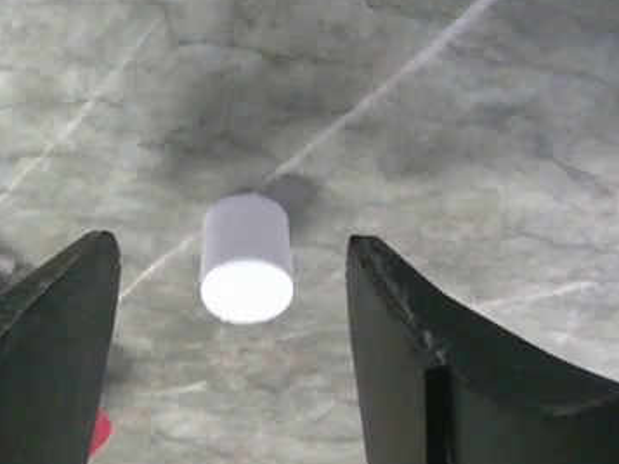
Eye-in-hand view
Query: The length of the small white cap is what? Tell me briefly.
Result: 1in, roughly.
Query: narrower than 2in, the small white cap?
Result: yes
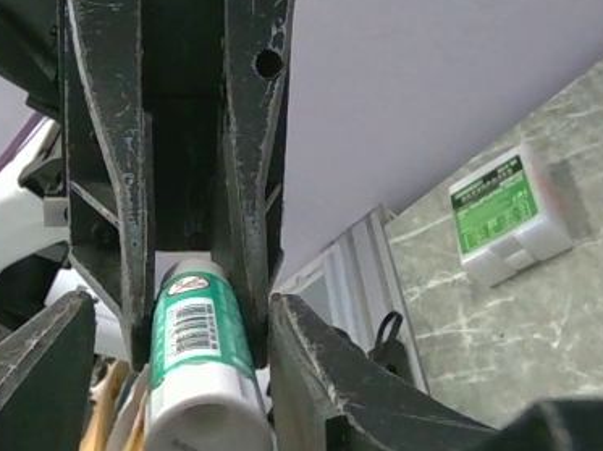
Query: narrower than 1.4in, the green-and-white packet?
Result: no
